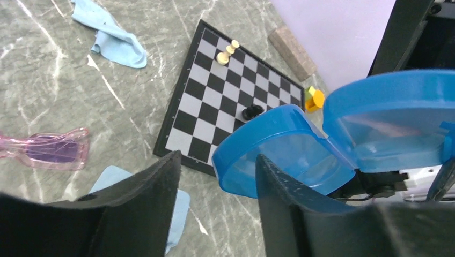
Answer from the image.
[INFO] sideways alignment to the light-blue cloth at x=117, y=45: Left by 17 centimetres
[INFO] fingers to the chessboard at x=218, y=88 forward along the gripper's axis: 26 centimetres
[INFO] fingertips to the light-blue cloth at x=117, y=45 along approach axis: 26 centimetres
